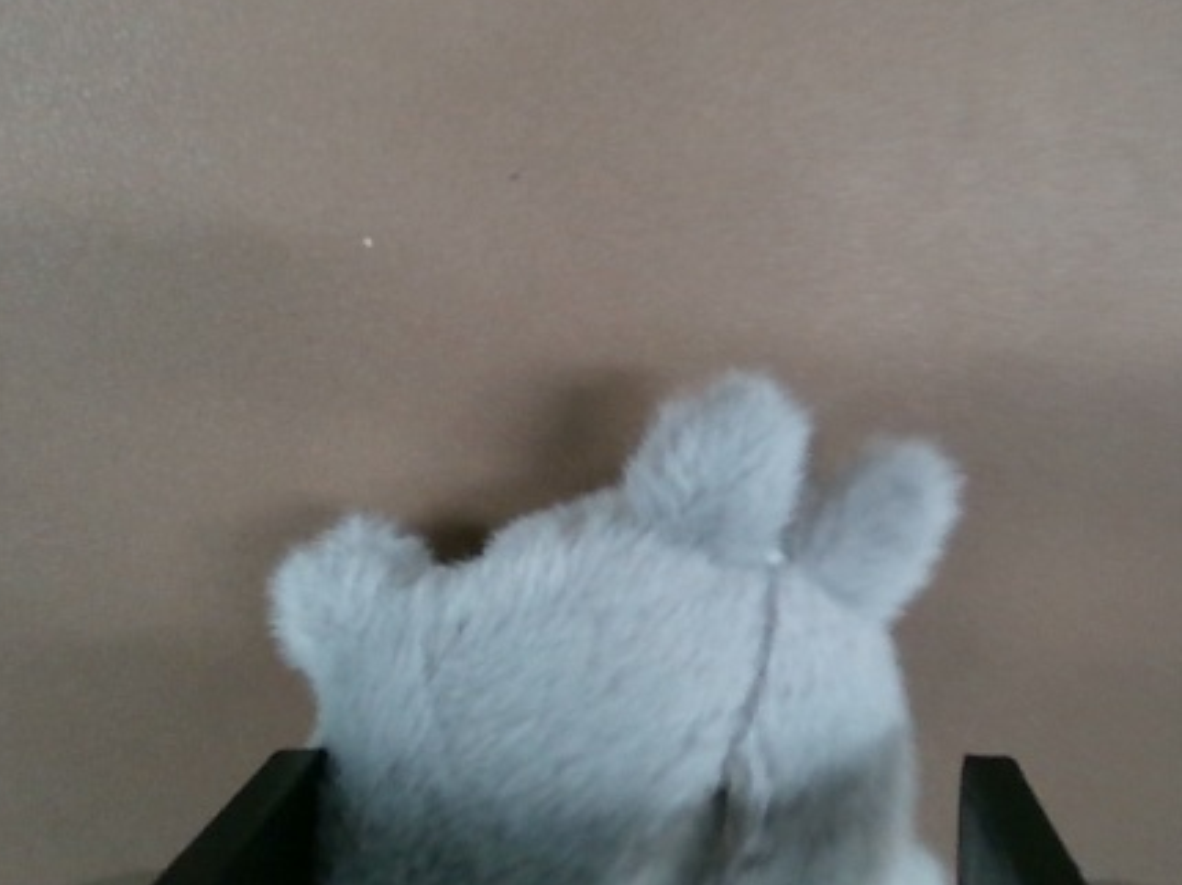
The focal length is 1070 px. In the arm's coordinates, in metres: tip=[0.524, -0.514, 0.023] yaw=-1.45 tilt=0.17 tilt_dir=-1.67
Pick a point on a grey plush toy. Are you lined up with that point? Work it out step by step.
Grey plush toy: pixel (619, 798)
Where the gripper would land: (645, 815)
Error right in the image ≈ -0.006 m
Error up in the image ≈ 0.019 m
Image right, in the arm's axes = (cos(yaw), sin(yaw)) = (cos(-1.45), sin(-1.45)) = (0.121, -0.993)
Image up, in the arm's axes = (-sin(yaw), cos(yaw)) = (0.993, 0.121)
Move = error right · image right + error up · image up = -0.006 · (0.121, -0.993) + 0.019 · (0.993, 0.121) = (0.018, 0.008) m
New position = tip + move = (0.524, -0.514) + (0.018, 0.008) = (0.542, -0.506) m
Distance to move = √(0.018² + 0.008²) = 0.01970 m
Lined up (within 0.02 m)? 0.01970 < 0.02, so yes
